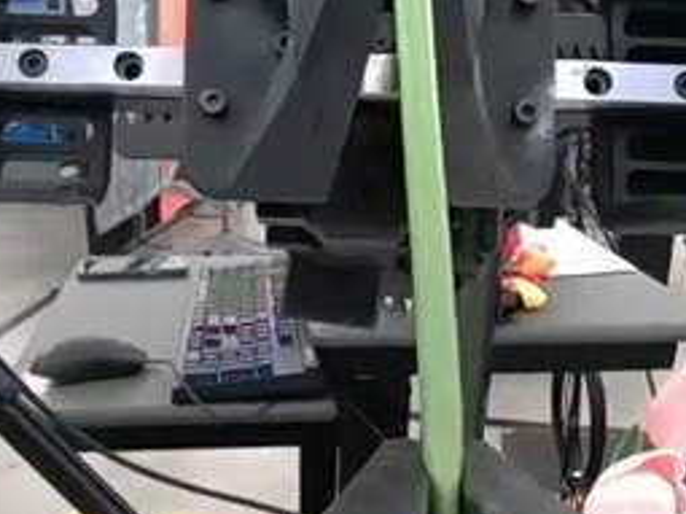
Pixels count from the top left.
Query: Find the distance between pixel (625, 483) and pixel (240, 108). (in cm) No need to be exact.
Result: Around 21 cm
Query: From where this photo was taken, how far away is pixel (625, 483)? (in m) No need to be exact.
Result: Around 0.31 m
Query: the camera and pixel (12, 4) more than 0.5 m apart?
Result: Nope
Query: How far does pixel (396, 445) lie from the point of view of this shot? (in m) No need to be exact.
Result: Around 0.10 m
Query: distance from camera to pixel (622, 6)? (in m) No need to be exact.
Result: Around 0.20 m
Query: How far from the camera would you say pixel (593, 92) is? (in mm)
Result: Around 199 mm
